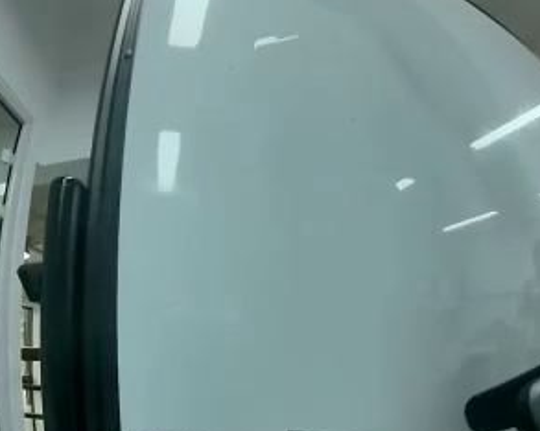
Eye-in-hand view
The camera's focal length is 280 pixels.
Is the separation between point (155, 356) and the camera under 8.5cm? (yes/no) no
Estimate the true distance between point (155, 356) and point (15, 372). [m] Estimated: 1.496m.
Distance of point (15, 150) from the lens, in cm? Depth: 120.8cm.
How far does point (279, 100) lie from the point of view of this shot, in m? Roughly 0.214m.
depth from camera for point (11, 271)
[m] Estimated at 0.989m.
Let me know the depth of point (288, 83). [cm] Roughly 22.4cm from the viewpoint.
